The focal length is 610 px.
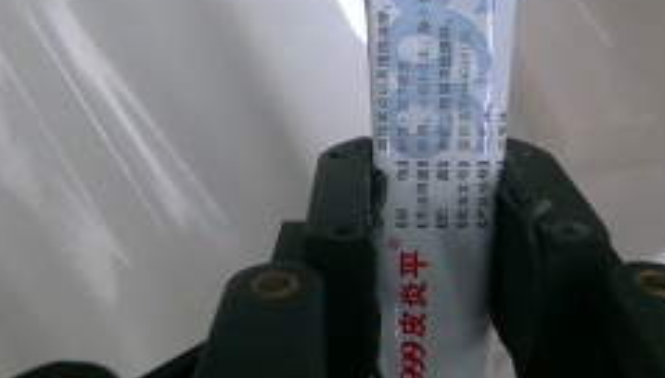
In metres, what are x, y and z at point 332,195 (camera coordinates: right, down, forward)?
(0.000, 0.001, 0.086)

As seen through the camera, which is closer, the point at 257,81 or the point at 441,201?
the point at 441,201

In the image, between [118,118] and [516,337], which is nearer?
[516,337]

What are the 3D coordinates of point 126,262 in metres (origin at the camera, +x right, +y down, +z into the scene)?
(-0.078, 0.028, 0.240)

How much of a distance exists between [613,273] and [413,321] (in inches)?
1.37

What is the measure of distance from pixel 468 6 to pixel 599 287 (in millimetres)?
41

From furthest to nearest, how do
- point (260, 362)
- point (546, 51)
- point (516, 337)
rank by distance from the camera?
1. point (546, 51)
2. point (516, 337)
3. point (260, 362)

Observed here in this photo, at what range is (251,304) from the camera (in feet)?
0.225

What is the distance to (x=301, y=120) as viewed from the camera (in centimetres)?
23.9

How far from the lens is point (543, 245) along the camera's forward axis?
7.5cm

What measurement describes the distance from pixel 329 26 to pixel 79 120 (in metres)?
0.103

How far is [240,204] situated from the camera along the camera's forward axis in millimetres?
240

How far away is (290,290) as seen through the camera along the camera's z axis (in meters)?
0.071

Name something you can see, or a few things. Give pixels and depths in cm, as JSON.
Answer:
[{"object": "white ointment tube", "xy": [438, 104], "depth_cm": 8.7}]

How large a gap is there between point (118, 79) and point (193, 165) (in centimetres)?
4.4

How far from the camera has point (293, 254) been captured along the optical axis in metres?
0.083

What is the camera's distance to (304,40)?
23.9cm

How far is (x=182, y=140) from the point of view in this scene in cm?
23.9
